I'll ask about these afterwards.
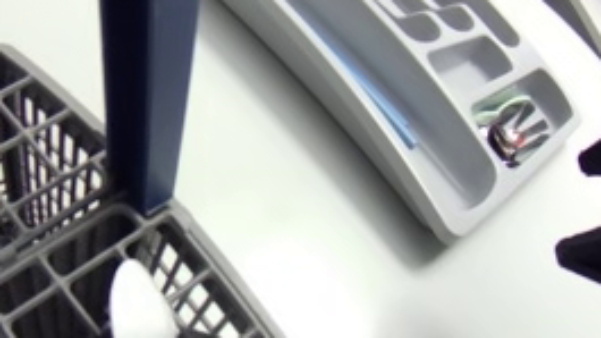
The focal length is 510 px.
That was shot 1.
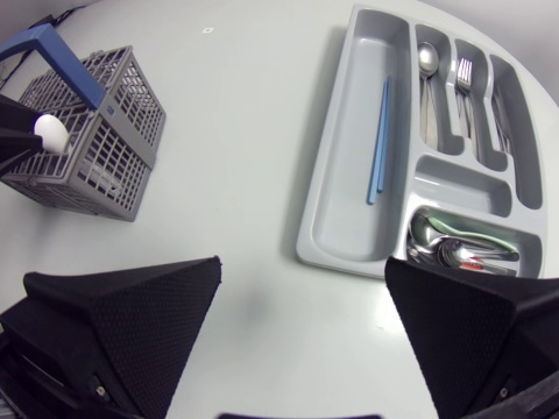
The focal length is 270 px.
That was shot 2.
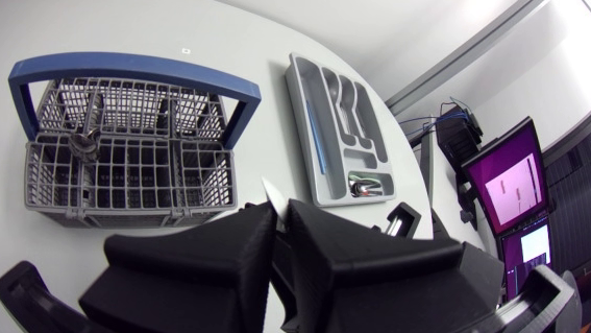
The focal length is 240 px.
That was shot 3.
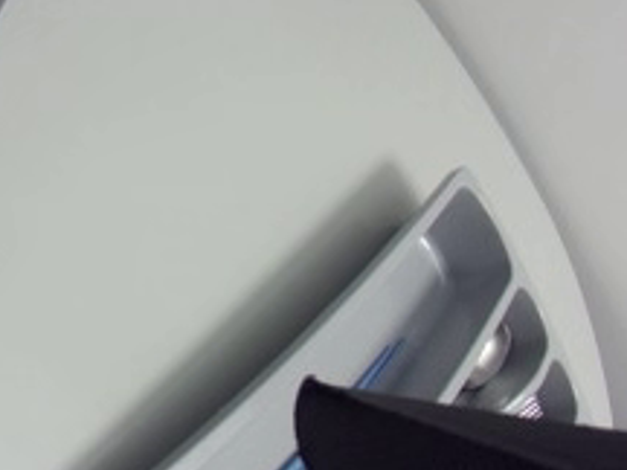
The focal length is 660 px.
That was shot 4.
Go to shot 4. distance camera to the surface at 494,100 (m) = 0.677
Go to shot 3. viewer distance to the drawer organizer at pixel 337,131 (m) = 0.501
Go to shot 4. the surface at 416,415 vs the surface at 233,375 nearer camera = surface at 416,415
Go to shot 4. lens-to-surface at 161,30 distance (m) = 0.384
